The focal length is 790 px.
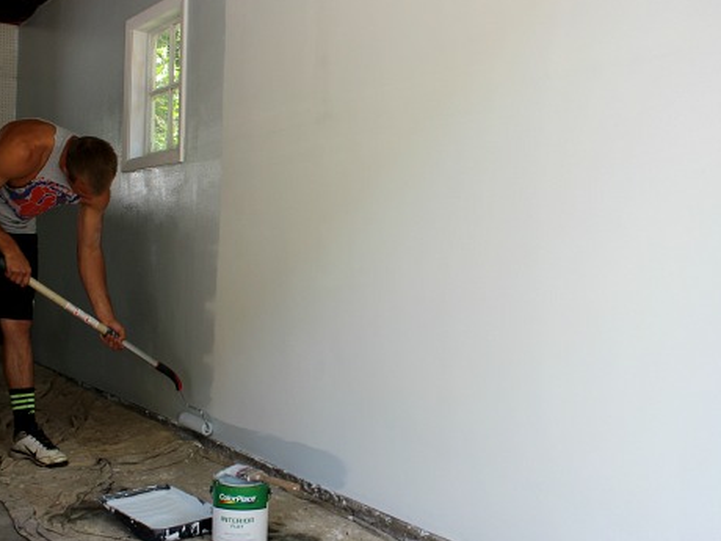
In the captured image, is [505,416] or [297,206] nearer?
[505,416]

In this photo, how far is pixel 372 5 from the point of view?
2.31 m

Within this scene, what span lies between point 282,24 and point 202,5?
68cm

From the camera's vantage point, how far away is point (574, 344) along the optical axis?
175cm

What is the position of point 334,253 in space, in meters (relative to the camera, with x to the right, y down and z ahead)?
(-0.08, -0.05, 2.44)

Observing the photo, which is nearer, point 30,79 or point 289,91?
point 289,91

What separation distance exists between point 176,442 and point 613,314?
206 centimetres

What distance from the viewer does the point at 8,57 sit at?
19.5 ft

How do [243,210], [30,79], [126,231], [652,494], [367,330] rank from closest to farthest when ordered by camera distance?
[652,494], [367,330], [243,210], [126,231], [30,79]

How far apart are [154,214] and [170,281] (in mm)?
363

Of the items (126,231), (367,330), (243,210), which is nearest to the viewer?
(367,330)

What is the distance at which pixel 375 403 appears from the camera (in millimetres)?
2303

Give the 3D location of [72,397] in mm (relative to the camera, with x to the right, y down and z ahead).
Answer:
(-1504, 664, 4039)

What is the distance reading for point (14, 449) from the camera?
298 cm

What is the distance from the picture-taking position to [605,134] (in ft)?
5.57

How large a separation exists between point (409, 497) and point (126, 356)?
6.97 ft

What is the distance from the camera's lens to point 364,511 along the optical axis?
2.33 m

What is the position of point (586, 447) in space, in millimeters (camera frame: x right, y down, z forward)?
(490, 385, 1733)

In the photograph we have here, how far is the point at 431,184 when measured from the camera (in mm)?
2105

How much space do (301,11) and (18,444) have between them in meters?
1.94

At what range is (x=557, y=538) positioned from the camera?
1.80 m

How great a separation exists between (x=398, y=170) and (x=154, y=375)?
1885mm

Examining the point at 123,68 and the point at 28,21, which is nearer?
the point at 123,68
